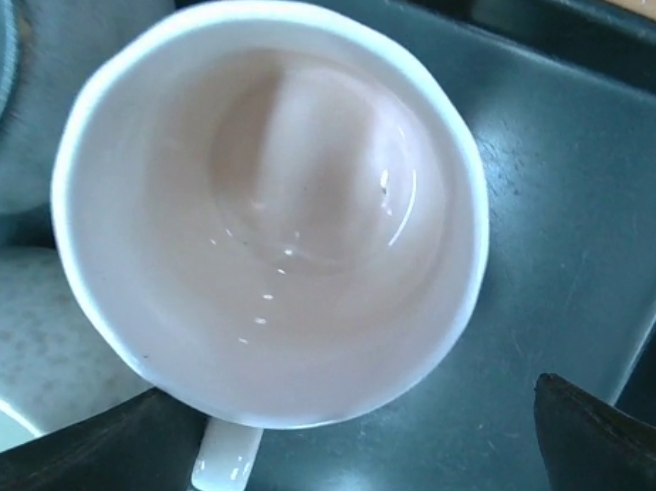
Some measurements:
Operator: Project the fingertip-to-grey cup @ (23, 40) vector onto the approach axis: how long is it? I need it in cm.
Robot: 2.0 centimeters
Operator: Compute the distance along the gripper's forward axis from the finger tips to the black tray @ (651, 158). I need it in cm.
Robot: 8.8 centimeters
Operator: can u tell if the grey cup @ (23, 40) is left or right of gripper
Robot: left
